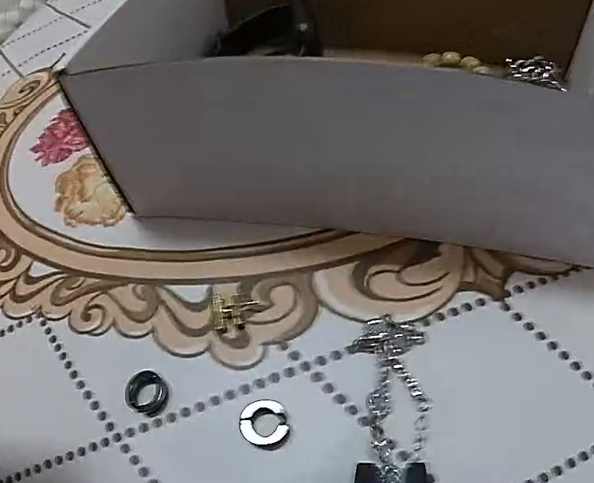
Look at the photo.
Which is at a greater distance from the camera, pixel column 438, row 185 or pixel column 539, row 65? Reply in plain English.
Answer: pixel column 539, row 65
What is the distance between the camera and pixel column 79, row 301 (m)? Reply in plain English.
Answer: Roughly 0.164m from the viewpoint.
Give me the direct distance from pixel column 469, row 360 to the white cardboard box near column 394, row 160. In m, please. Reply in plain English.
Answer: Roughly 0.062m.
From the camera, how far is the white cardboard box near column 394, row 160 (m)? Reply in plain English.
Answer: I'd say 0.131m.
